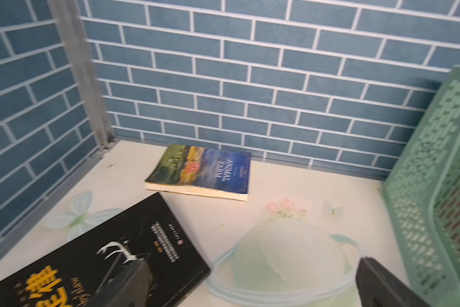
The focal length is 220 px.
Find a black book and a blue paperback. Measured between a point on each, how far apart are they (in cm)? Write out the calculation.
Black book: pixel (81, 268), depth ≈ 28.1 cm
Blue paperback: pixel (201, 171), depth ≈ 48.8 cm
Gap across the image ≈ 13.8 cm
Depth gap = 48.8 - 28.1 = 20.7 cm
Straight-line distance = √(gap across the image² + depth gap²) = √(13.8² + 20.7²) = 24.9 cm
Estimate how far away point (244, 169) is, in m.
0.511
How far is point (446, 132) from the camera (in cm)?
34.6
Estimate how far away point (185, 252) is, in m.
0.342
